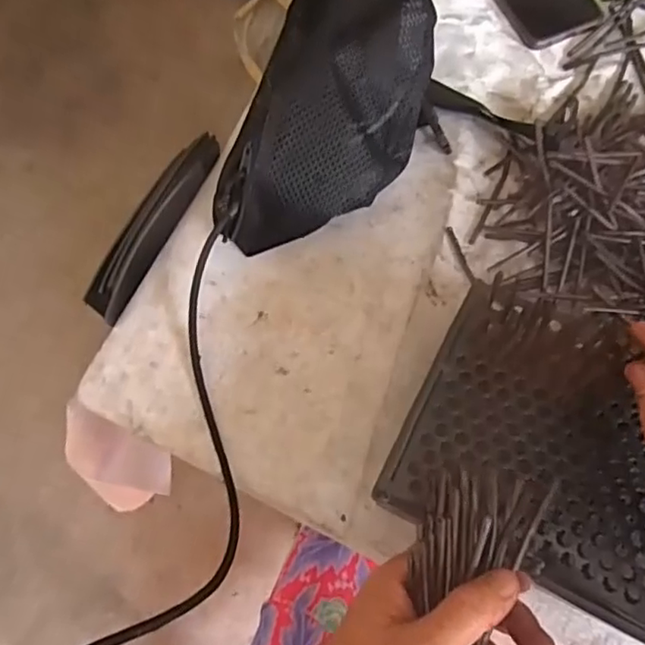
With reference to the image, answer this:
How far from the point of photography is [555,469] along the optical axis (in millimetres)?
328

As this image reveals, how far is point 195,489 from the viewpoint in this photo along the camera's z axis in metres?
0.97

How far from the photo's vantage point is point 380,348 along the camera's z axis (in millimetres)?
434

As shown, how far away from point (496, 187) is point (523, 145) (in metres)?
0.04

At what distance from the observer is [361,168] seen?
43.4 centimetres

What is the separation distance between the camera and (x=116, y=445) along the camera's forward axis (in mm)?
523

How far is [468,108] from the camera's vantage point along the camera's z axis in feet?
1.65

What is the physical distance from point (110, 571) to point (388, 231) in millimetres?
778

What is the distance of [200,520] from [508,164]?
722mm

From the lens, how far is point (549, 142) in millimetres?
451

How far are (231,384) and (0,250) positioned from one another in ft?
3.01

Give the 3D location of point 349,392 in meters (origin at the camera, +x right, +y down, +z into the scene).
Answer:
(0.019, 0.049, 0.425)

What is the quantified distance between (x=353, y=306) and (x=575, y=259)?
16.8cm

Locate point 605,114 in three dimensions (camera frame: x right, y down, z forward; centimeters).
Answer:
(23.5, -17.3, 48.9)

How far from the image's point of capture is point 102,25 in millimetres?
1327

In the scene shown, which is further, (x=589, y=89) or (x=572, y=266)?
(x=589, y=89)

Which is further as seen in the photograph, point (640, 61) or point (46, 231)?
point (46, 231)

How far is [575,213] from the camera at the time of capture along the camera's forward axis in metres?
0.45

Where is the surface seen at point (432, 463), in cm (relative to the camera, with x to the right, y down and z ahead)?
(6.0, 7.7, 33.3)

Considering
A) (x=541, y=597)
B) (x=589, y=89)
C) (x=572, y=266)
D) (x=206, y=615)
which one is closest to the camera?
(x=541, y=597)

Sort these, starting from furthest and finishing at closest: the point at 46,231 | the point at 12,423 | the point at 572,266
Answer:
the point at 46,231
the point at 12,423
the point at 572,266

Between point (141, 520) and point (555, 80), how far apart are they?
85.1 cm

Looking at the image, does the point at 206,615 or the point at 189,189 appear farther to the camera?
the point at 206,615
